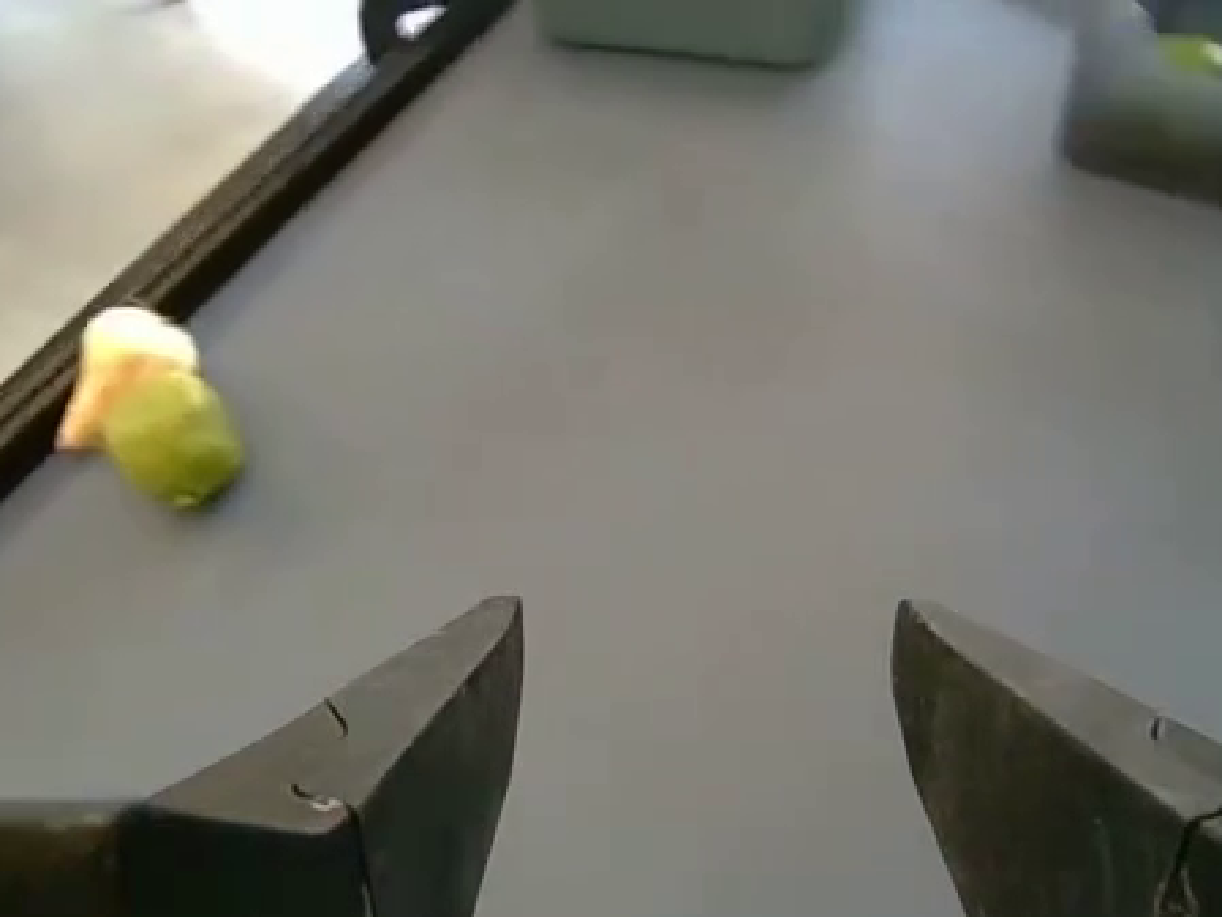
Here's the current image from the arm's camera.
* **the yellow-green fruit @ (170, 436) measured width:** 5.2 centimeters.
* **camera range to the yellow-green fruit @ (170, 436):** 33.1 centimeters.
